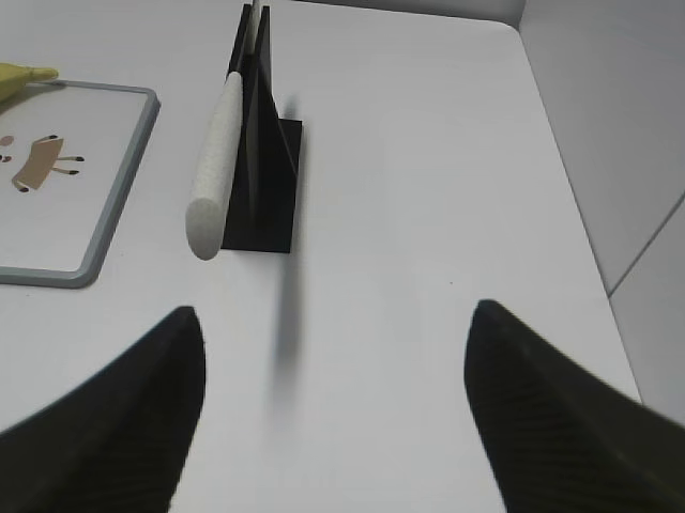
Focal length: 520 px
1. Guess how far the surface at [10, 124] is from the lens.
The surface at [10, 124] sits 46.0 cm from the camera.
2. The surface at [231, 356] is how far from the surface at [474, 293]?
A straight line from the surface at [474, 293] to the surface at [231, 356] would be 18.9 cm long.
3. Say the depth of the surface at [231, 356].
From where the picture was taken, the surface at [231, 356] is about 35.9 cm away.
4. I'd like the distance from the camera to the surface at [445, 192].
In camera coordinates, the surface at [445, 192] has a depth of 47.2 cm.
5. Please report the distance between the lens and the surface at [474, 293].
The distance between the lens and the surface at [474, 293] is 41.0 cm.
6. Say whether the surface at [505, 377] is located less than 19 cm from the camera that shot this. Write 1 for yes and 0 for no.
1
